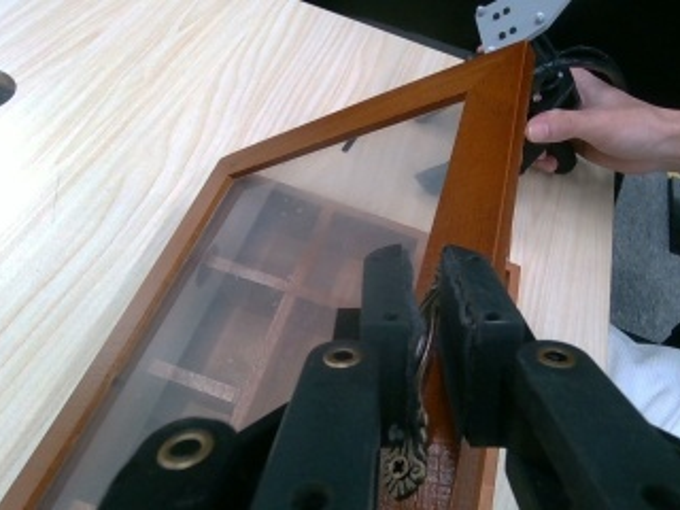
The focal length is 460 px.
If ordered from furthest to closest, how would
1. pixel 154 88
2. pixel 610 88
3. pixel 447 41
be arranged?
pixel 447 41, pixel 154 88, pixel 610 88

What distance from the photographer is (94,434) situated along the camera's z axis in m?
0.231

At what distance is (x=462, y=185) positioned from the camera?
0.165m

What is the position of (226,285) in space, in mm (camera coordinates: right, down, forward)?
(-60, 16, 251)

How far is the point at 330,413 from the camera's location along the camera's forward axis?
61 mm

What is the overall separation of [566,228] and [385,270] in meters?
0.334

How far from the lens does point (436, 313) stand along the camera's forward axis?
0.104 metres

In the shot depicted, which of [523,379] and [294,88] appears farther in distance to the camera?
[294,88]

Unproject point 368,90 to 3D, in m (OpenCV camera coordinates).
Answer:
(0.028, -0.156, 0.435)

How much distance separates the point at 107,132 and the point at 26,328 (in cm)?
16.1

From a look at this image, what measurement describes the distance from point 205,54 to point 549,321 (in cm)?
37.6

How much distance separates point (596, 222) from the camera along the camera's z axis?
38.5 cm

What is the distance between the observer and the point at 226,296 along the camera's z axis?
9.68 inches

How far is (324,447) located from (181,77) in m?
0.419

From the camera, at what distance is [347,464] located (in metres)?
0.053

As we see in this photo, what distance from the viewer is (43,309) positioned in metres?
0.295

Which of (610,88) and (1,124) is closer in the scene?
(610,88)
